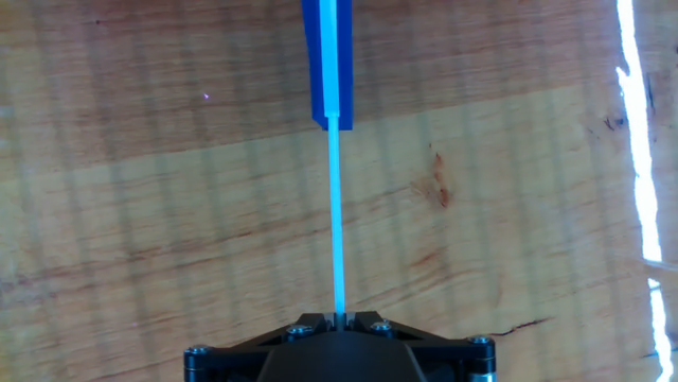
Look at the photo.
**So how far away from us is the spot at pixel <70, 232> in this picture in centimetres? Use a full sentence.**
From the viewpoint of this photo, the spot at pixel <70, 232> is 43 cm away.

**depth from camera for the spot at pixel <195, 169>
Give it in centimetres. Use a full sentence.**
The spot at pixel <195, 169> appears at a camera distance of 43 cm.

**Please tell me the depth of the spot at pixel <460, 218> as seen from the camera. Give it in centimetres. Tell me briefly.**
The spot at pixel <460, 218> sits 45 cm from the camera.

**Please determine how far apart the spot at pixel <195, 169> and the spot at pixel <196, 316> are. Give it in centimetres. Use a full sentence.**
The spot at pixel <196, 316> lies at a distance from the spot at pixel <195, 169> of about 13 cm.

